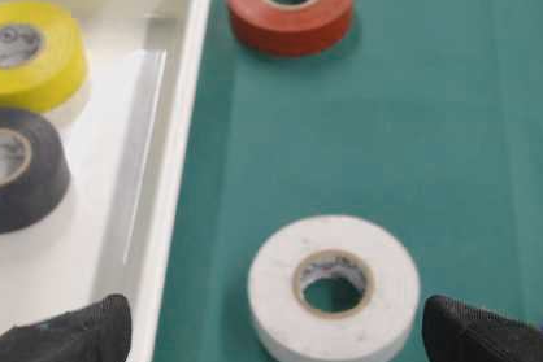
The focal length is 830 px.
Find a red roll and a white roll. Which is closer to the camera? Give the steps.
Red roll: pixel (286, 16), depth ~ 46.4 cm
White roll: pixel (324, 345), depth ~ 35.5 cm
Depths: 35.5 < 46.4
Closer: white roll
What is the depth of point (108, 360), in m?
0.152
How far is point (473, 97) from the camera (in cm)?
45.4
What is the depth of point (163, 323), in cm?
38.4
